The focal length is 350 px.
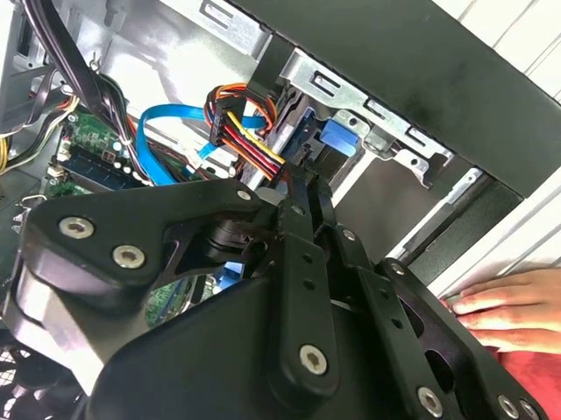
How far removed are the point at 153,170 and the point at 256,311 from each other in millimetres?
90

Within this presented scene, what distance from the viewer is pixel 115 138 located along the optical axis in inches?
12.11

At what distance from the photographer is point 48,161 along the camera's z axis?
0.331m

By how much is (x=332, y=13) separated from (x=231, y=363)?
0.114 meters

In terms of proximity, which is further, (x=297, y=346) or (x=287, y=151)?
(x=287, y=151)

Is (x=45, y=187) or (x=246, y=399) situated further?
(x=45, y=187)

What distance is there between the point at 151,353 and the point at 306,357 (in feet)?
0.094

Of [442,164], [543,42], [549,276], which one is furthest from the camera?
[549,276]

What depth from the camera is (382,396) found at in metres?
0.074

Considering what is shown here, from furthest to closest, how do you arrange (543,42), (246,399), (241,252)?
(543,42)
(241,252)
(246,399)

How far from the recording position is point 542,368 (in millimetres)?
559

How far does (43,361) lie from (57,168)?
7.58 inches

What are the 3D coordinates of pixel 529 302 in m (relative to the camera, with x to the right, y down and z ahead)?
(0.266, 0.101, 0.364)

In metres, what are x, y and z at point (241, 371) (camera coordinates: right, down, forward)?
(-0.007, 0.032, 0.066)

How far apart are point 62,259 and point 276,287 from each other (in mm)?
47

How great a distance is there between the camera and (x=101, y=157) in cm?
31.7

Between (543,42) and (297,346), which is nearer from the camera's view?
(297,346)

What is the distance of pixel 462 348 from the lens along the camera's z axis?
9.7 cm

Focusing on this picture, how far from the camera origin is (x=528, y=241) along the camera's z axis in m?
0.380

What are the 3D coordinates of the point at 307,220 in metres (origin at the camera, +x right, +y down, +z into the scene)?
(0.010, 0.004, 0.123)

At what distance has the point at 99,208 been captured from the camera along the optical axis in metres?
0.080

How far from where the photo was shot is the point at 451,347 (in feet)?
0.325

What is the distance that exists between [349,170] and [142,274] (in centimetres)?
12.4
